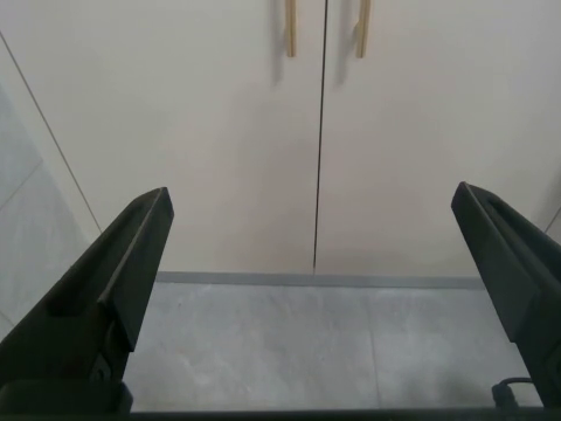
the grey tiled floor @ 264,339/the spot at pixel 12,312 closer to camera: spot at pixel 12,312
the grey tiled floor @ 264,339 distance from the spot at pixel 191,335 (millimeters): 149
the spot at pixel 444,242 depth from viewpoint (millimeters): 680
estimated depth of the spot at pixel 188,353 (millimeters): 749
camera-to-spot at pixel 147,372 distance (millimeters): 724
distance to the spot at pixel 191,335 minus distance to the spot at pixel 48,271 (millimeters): 168
